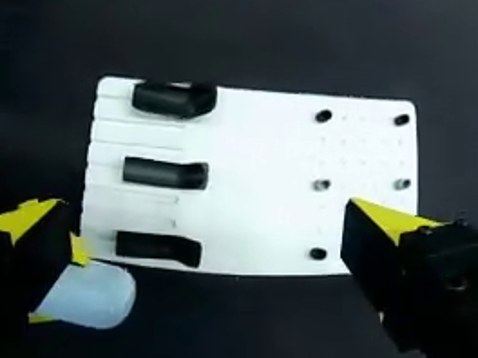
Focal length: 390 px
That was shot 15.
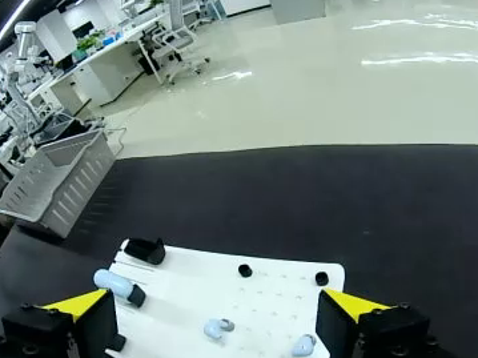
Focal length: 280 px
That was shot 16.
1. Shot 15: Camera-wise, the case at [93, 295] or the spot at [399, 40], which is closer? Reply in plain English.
Should be the case at [93, 295].
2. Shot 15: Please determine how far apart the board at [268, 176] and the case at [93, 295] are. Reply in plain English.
Straight line: 0.200 meters.
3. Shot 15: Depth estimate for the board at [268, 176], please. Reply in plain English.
The camera is 0.322 meters from the board at [268, 176].
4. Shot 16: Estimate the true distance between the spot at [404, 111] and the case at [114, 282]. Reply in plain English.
~1.698 meters
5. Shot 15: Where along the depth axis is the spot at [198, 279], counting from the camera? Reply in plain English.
About 0.313 meters.
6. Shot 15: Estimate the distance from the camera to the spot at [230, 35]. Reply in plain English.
Somewhere near 0.330 meters.
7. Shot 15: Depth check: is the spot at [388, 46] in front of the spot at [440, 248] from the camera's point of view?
No.
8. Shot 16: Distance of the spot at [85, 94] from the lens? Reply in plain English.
3.746 meters from the camera.
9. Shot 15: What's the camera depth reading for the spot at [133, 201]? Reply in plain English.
Its depth is about 0.308 meters.
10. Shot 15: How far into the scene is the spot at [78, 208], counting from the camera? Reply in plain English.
The spot at [78, 208] sits about 0.306 meters away.
